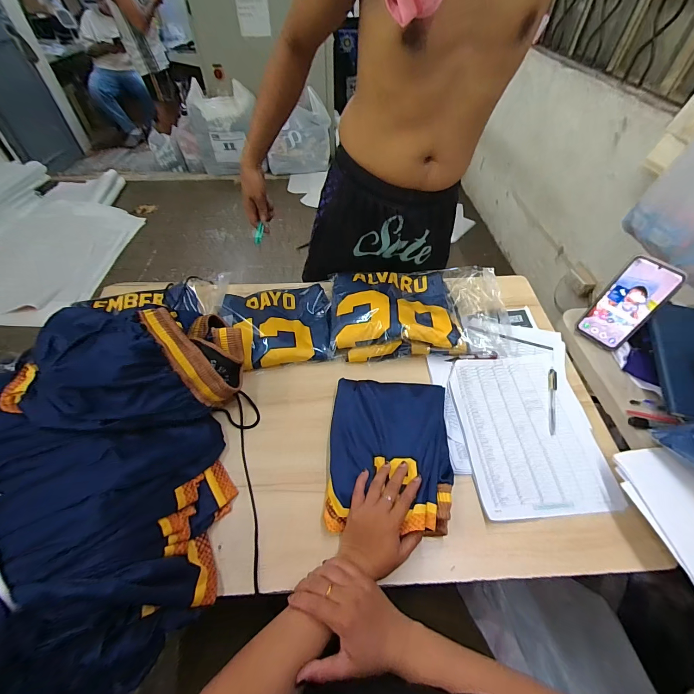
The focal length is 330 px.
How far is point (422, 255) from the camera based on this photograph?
789 mm

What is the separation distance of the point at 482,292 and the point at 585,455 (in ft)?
1.132

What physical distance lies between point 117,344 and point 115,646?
38.4cm

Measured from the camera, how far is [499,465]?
541mm

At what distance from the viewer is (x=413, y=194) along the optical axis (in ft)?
2.189

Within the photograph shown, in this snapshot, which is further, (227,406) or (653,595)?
(653,595)

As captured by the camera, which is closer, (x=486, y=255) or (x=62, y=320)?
(x=62, y=320)

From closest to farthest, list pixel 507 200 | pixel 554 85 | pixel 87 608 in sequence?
1. pixel 87 608
2. pixel 554 85
3. pixel 507 200

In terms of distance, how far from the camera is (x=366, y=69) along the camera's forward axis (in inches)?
21.97

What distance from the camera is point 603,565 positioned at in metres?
0.465

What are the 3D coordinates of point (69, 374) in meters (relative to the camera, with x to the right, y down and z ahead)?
(-0.387, 0.038, 0.460)

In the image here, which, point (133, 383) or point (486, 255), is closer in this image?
point (133, 383)

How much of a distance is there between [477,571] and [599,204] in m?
1.506

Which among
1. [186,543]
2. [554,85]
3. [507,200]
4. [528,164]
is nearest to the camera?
[186,543]

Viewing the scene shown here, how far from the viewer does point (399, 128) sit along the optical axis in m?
0.590

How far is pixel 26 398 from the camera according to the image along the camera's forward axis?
1.532 feet

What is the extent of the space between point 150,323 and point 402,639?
0.565 m

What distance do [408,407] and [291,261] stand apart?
167.0 cm

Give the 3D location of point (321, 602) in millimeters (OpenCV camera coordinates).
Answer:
(-29, 295, 382)

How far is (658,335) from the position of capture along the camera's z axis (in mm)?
568

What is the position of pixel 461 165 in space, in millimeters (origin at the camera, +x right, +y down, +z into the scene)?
(225, -359, 652)

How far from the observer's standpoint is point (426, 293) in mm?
691

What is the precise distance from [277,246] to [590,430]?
1889 millimetres
